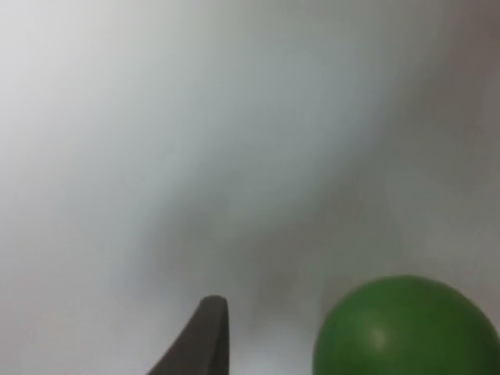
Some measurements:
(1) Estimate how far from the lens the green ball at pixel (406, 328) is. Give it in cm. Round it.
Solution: Roughly 11 cm.
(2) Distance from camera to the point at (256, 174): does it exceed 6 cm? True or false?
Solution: True
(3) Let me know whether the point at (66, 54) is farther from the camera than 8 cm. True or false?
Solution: True
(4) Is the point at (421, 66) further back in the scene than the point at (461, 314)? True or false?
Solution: True
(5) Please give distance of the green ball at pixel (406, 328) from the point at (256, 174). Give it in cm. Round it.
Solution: Best guess: 5 cm.
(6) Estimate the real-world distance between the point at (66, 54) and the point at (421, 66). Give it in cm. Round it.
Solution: 10 cm
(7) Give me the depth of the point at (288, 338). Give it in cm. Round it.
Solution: Depth: 13 cm.
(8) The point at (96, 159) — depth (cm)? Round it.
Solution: I'd say 13 cm.
